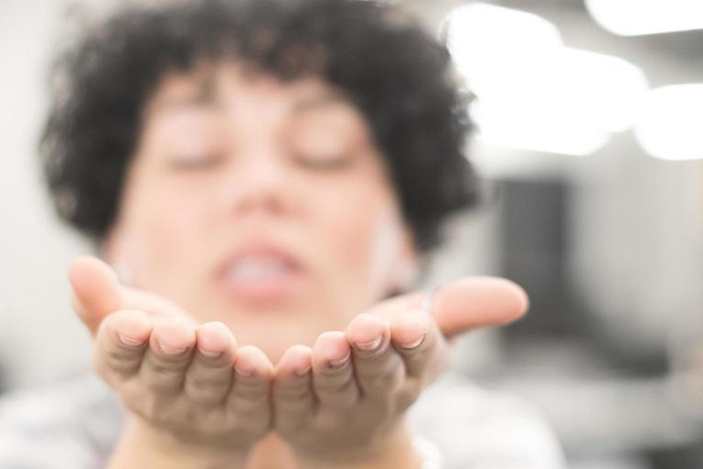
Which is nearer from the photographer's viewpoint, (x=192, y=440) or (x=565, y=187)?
(x=192, y=440)

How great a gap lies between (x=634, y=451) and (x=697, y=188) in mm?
6047

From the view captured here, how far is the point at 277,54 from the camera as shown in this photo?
3.42ft

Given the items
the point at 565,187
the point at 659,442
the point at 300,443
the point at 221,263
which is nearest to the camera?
the point at 300,443

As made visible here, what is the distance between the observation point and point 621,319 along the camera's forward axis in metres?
10.0

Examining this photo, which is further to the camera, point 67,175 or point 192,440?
point 67,175

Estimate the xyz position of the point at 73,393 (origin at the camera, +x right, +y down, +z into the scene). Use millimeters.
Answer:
(-282, 161, 1063)

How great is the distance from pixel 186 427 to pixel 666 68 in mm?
11208

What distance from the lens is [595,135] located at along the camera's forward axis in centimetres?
1046

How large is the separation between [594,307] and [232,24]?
8.89 metres

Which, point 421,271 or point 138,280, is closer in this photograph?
point 138,280

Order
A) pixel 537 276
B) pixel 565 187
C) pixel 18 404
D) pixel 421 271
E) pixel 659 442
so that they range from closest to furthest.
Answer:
pixel 18 404 → pixel 421 271 → pixel 659 442 → pixel 537 276 → pixel 565 187

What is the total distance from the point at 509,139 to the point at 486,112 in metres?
7.77

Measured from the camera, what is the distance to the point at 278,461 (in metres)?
1.01

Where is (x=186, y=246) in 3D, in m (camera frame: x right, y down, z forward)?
(-0.14, 0.01, 0.90)

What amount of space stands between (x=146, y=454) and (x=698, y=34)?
9.65 metres

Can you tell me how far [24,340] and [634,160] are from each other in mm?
7433

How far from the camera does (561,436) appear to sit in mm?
6280

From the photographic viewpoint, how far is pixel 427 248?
4.12 ft

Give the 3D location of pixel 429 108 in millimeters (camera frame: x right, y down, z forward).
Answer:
(83, -135, 1155)

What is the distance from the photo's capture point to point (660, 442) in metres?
5.95

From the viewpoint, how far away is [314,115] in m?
1.01

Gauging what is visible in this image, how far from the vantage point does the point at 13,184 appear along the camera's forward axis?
6.14 metres
